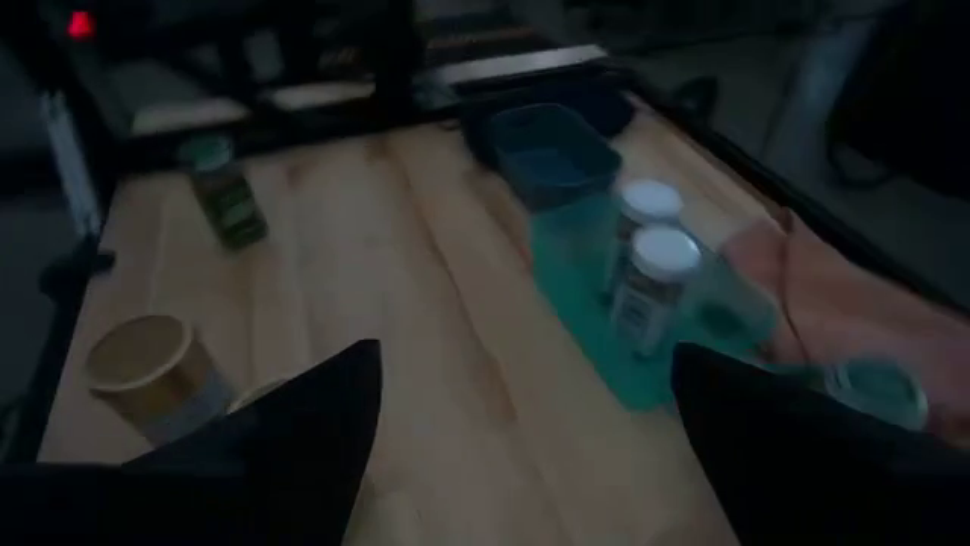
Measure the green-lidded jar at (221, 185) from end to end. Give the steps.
True span ≈ 11.0 cm
Edges: (198, 137), (250, 242)
Span in the image = √((250 - 198)² + (242 - 137)²) = 117 px
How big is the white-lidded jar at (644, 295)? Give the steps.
True span ≈ 9.1 cm
Edges: (624, 335), (677, 230)
Span in the image = √((677 - 624)² + (335 - 230)²) = 118 px
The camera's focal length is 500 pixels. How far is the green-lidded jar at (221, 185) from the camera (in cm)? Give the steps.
Distance from the camera = focal length · true span / span in the image = 500 · 11.0 / 117 = 47.0 cm
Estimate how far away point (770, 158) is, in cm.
213.2
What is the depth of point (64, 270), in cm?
47.6
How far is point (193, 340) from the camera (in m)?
0.290
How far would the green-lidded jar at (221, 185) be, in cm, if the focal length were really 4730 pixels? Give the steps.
Distance from the camera = focal length · true span / span in the image = 4730 · 11.0 / 117 = 444.7 cm
